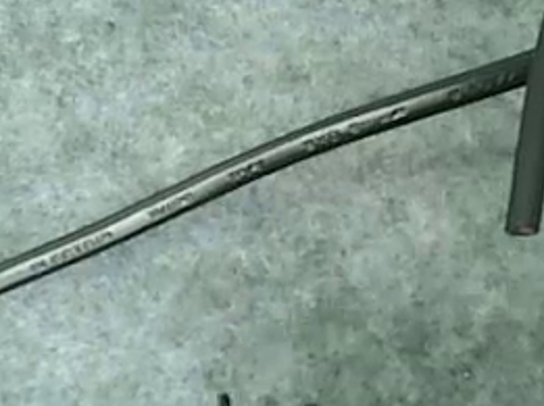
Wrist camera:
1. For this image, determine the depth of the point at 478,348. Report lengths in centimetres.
Approx. 15.8 cm
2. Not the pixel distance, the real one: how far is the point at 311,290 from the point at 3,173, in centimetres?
Approx. 6.2 cm
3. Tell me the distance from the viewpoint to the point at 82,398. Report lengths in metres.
Approx. 0.165 m
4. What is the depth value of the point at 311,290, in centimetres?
Approx. 16.5 cm
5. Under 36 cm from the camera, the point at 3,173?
Yes
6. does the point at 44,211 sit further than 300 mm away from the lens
No
